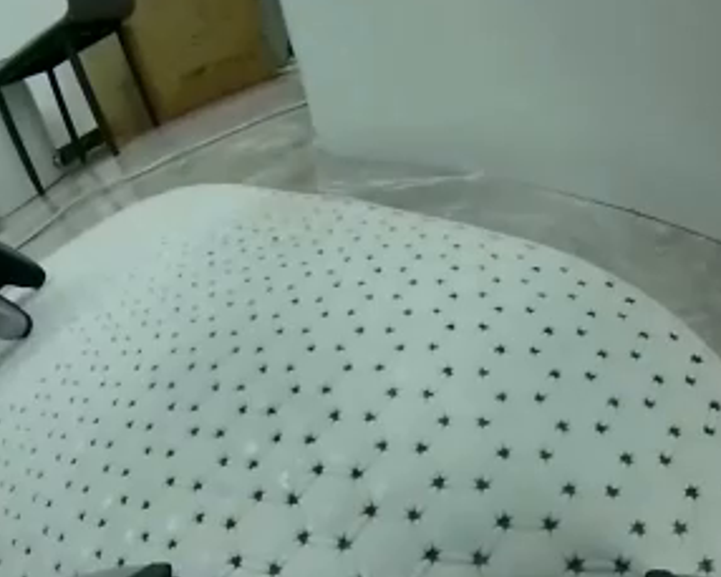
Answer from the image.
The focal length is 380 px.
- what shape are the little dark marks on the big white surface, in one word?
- stars
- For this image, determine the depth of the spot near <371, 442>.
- ~126mm
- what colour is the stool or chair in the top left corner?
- black or very dark
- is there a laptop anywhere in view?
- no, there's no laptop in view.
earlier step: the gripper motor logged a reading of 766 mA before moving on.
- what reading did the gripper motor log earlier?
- 766 mA
